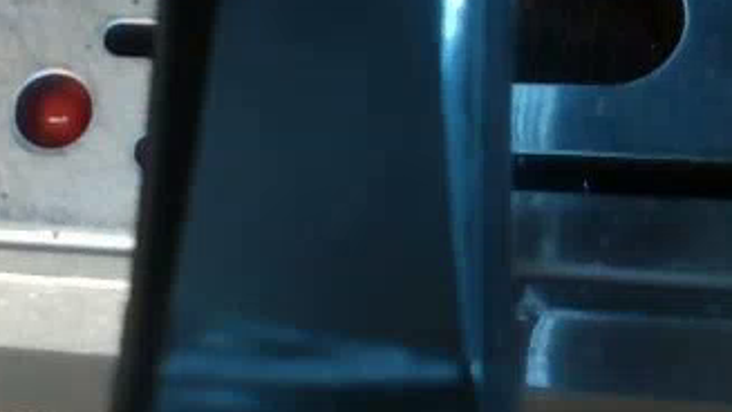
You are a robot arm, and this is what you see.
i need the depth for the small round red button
19.0 cm
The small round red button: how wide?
1.1 cm
